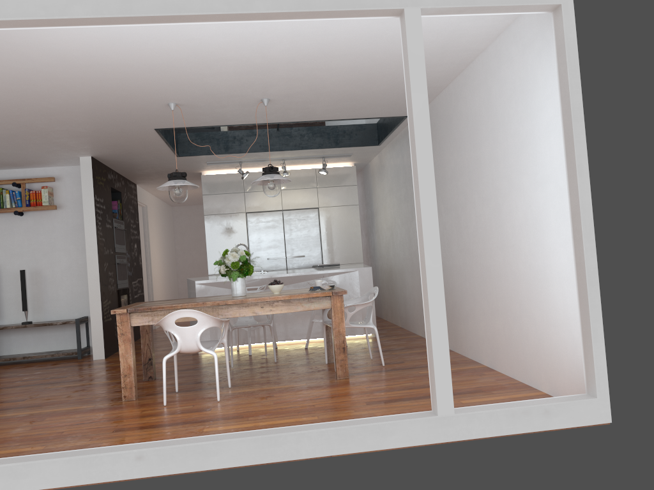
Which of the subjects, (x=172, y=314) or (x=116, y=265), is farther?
(x=116, y=265)

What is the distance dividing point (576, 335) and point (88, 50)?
3582 millimetres

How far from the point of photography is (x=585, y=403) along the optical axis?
3044mm

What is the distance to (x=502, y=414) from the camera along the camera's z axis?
299cm

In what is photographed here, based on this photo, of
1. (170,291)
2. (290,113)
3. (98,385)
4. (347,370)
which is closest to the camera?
(347,370)

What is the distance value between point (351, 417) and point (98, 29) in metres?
2.85

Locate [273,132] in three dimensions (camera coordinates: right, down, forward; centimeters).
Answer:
(-71, -150, 756)

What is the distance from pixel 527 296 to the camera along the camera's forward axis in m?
3.93

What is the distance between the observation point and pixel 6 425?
4019mm

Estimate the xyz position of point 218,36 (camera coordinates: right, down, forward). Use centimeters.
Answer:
(-71, -136, 368)

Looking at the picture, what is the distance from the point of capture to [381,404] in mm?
3814

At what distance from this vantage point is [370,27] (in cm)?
374

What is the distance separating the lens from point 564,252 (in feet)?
11.2

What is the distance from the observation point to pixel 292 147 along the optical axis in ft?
24.9

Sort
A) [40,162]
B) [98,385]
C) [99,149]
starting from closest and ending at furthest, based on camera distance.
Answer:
[98,385], [99,149], [40,162]

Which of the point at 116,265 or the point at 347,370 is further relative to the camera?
the point at 116,265

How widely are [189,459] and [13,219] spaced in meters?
5.89

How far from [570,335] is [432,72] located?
98.2 inches

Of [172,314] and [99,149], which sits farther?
[99,149]

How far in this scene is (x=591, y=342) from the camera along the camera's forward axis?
9.74ft

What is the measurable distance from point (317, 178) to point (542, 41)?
18.3 ft

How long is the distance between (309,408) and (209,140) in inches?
182

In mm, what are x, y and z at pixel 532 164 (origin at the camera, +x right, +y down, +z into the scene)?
(1347, -526, 3715)
